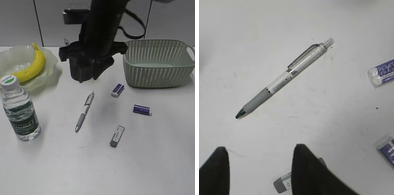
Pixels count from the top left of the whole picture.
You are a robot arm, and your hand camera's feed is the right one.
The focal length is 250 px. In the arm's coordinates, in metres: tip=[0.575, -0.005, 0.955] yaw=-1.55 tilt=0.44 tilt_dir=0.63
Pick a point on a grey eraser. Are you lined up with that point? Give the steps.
Grey eraser: at (280, 183)
Spot straight below the gripper: (297, 123)
Gap right in the picture ≈ -0.018 m
Gap up in the picture ≈ -0.069 m
Picture right, in the arm's axes = (cos(yaw), sin(yaw)) = (cos(-1.55), sin(-1.55)) = (0.021, -1.000)
Picture up, in the arm's axes = (-sin(yaw), cos(yaw)) = (1.000, 0.021)
Move = gap right × picture right + gap up × picture up = -0.018 × (0.021, -1.000) + (-0.069) × (1.000, 0.021) = (-0.069, 0.017) m
Goal = tip + move = (0.575, -0.005) + (-0.069, 0.017) = (0.506, 0.012) m
Length of the move = √((-0.069)² + 0.017²) = 0.071 m
Lined up (within 0.02 m)? 0.071 ≥ 0.02, so no
